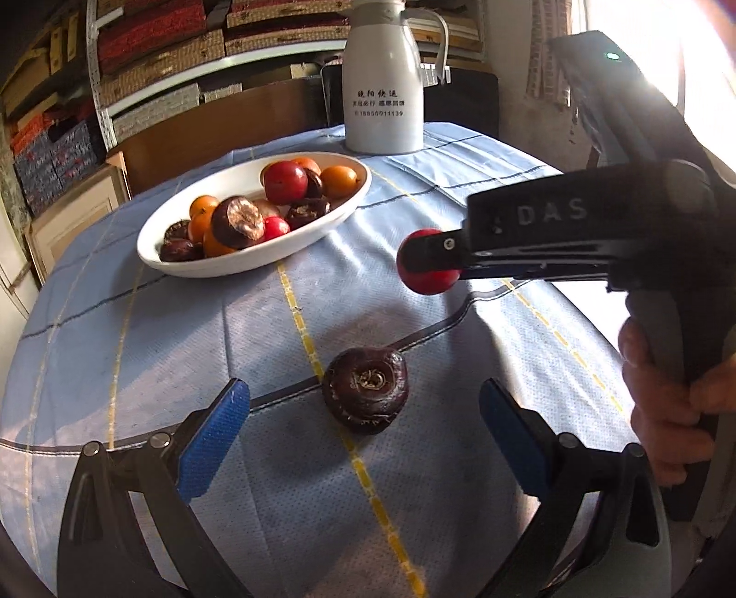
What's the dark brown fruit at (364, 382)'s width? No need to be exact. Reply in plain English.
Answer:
The real width of the dark brown fruit at (364, 382) is roughly 4 cm.
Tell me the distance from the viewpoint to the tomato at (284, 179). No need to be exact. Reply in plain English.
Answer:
The z-distance from the camera to the tomato at (284, 179) is 22 cm.
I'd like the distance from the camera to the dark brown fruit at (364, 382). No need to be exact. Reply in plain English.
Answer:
The distance between the lens and the dark brown fruit at (364, 382) is 13 cm.
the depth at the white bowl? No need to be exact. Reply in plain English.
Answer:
In camera coordinates, the white bowl has a depth of 34 cm.
